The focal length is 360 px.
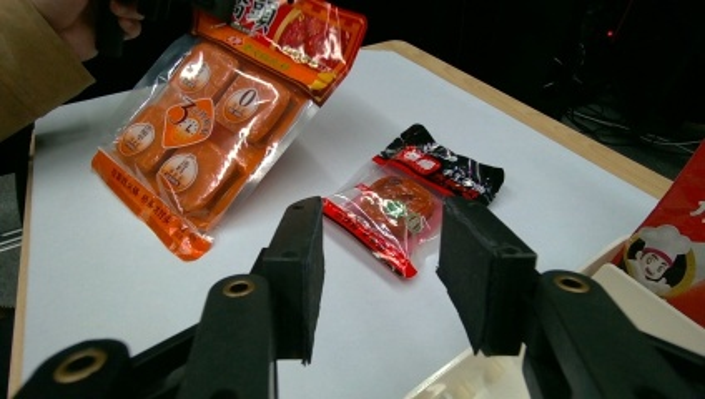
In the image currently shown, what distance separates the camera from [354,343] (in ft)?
0.782

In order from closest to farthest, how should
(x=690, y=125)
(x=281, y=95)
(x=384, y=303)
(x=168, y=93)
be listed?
(x=384, y=303) < (x=281, y=95) < (x=168, y=93) < (x=690, y=125)

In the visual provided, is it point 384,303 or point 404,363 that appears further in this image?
point 384,303

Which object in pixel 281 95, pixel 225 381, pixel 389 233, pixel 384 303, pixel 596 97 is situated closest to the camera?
pixel 225 381

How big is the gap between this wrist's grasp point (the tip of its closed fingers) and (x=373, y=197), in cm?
19.7

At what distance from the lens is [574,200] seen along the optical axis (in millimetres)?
338

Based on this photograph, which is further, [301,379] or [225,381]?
[301,379]

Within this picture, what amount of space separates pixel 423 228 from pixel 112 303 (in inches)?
9.44

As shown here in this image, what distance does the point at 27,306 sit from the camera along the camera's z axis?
25.8 cm

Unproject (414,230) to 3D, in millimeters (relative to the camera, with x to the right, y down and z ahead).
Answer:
(51, 25, 291)

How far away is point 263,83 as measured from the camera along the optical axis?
0.330 m

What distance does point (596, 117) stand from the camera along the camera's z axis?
5.693 feet

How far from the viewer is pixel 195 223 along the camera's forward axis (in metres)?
0.306

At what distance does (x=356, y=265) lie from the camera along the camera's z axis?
28.4cm

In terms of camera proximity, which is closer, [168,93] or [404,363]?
[404,363]

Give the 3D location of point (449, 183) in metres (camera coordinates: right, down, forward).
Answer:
(0.092, -0.015, 0.341)

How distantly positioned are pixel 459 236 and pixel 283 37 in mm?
312

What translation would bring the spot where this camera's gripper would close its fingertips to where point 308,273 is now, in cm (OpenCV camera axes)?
(-1.8, 0.8, -3.9)

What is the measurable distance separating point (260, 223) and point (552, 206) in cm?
26.5

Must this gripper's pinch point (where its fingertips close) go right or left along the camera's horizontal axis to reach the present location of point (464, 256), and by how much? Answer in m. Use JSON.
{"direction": "right", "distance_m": 0.018}

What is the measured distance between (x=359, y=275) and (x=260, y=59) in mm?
215

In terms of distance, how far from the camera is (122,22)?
36.4cm

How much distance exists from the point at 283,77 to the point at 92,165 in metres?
0.224

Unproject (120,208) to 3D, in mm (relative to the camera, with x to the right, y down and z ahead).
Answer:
(-212, 8, 328)

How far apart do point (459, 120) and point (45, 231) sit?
1.424ft

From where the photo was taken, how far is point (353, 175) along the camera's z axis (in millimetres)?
353

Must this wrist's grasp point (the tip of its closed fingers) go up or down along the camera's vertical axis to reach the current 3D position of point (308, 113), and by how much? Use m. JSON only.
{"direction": "up", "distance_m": 0.082}
